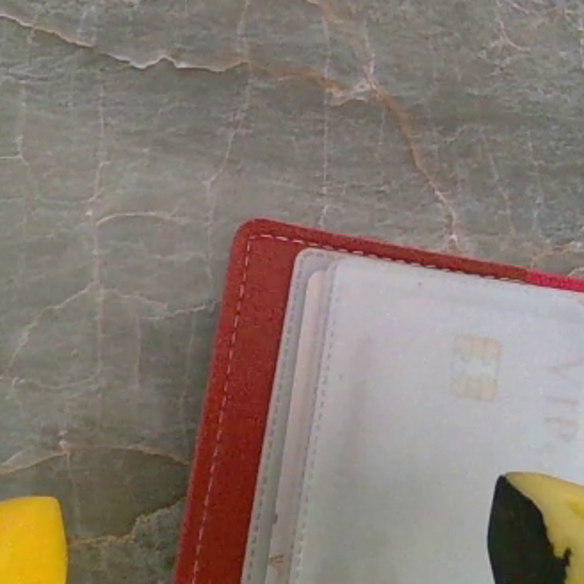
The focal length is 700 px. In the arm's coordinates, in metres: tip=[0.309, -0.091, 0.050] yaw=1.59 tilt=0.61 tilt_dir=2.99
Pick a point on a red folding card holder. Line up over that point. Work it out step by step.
Red folding card holder: at (214, 412)
Spot straight below the gripper: (256, 472)
Error right in the picture: about -0.008 m
Error up in the picture: about 0.010 m
Picture right, in the arm's axes = (cos(yaw), sin(yaw)) = (cos(1.59), sin(1.59)) = (-0.019, 1.000)
Picture up, in the arm's axes = (-sin(yaw), cos(yaw)) = (-1.000, -0.019)
Move = error right * picture right + error up * picture up = -0.008 * (-0.019, 1.000) + 0.010 * (-1.000, -0.019) = (-0.010, -0.008) m
Goal = tip + move = (0.309, -0.091) + (-0.010, -0.008) = (0.299, -0.099) m
Length of the move = sqrt((-0.010)^2 + (-0.008)^2) = 0.013 m
Lined up before the move (within 0.02 m)? 0.013 < 0.02, so yes
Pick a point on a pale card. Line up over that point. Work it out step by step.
Pale card: at (454, 429)
Spot straight below the gripper: (256, 472)
Error right in the picture: about 0.036 m
Error up in the picture: about 0.007 m
Picture right, in the arm's axes = (cos(yaw), sin(yaw)) = (cos(1.59), sin(1.59)) = (-0.019, 1.000)
Picture up, in the arm's axes = (-sin(yaw), cos(yaw)) = (-1.000, -0.019)
Move = error right * picture right + error up * picture up = 0.036 * (-0.019, 1.000) + 0.007 * (-1.000, -0.019) = (-0.008, 0.036) m
Goal = tip + move = (0.309, -0.091) + (-0.008, 0.036) = (0.301, -0.055) m
Length of the move = sqrt((-0.008)^2 + 0.036^2) = 0.037 m
Lined up before the move (within 0.02 m)? 0.037 >= 0.02, so no
